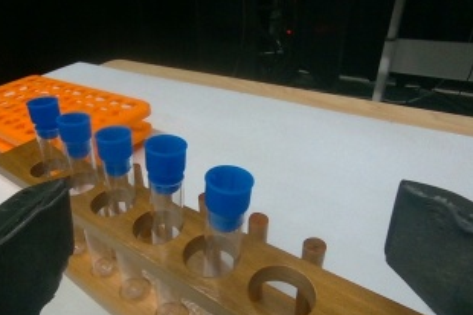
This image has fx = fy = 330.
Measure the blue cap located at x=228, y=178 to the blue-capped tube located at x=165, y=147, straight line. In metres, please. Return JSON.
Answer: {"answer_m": 0.028}
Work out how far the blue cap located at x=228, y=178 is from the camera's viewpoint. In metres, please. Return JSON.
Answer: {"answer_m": 0.118}
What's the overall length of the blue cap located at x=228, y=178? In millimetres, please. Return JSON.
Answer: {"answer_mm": 23}
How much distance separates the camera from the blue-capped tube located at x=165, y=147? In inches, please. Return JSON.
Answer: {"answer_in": 5.1}
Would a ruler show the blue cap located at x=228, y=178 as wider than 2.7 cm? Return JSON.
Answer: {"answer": false}
